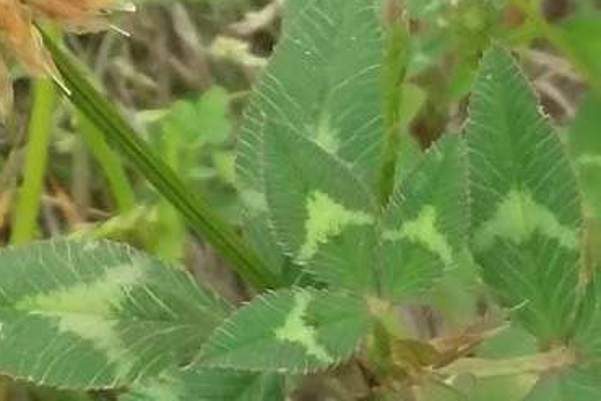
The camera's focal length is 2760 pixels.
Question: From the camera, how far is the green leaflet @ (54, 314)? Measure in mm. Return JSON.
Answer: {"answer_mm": 199}

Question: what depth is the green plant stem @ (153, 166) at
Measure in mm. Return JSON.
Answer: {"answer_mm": 201}

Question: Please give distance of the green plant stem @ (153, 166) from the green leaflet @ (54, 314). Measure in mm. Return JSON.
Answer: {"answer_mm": 13}

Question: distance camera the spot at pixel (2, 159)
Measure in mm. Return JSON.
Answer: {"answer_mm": 282}

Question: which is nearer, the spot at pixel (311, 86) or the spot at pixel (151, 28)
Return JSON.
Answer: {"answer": "spot at pixel (311, 86)"}

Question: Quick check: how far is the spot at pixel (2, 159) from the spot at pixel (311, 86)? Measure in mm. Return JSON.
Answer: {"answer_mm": 86}

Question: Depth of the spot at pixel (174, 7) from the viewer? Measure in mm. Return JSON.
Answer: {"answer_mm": 292}

